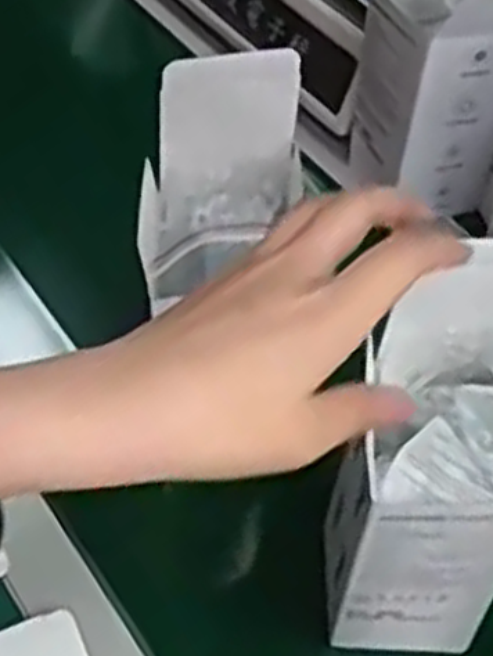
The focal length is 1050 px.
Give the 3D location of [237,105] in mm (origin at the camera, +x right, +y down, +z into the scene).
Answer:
(-4, -107, 501)

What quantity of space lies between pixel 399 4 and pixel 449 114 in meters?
0.08

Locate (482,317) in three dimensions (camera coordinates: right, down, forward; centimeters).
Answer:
(10.1, -0.5, 46.5)

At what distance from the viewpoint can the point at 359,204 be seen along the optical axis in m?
0.36

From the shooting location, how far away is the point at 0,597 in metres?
0.59

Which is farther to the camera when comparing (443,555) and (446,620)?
(446,620)

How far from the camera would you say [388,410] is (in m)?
0.36

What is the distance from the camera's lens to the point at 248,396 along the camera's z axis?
0.32m

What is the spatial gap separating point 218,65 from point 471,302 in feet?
0.52

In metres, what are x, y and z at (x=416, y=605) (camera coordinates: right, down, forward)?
(0.081, 0.133, 0.538)

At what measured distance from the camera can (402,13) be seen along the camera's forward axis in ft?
2.20

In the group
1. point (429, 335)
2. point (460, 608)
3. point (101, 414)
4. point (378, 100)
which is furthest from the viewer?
point (378, 100)

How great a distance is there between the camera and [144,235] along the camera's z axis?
0.50 m

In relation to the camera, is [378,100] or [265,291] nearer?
[265,291]

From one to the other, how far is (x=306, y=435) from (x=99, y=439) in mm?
66

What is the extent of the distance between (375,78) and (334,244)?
38.9 cm

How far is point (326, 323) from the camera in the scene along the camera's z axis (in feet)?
1.08

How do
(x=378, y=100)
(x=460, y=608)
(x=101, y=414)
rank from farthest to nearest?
(x=378, y=100) → (x=460, y=608) → (x=101, y=414)

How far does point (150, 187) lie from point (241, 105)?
0.06 m

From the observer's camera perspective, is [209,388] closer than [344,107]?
Yes

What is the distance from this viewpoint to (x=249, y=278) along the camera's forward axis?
339 mm

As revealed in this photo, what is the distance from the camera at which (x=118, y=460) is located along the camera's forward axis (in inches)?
12.52

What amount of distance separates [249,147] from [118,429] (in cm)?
23.8
